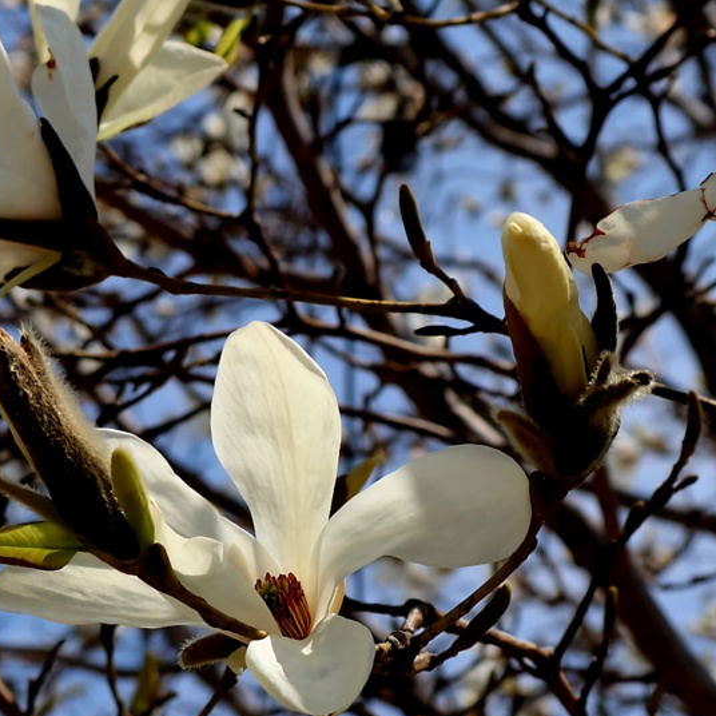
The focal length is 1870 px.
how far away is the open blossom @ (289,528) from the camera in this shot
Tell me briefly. Its depth is about 12.8 inches.
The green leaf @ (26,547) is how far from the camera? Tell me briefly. 11.9 inches.
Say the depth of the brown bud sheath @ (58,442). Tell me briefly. It's 11.7 inches away.
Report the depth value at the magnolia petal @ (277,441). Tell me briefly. 12.7 inches from the camera.
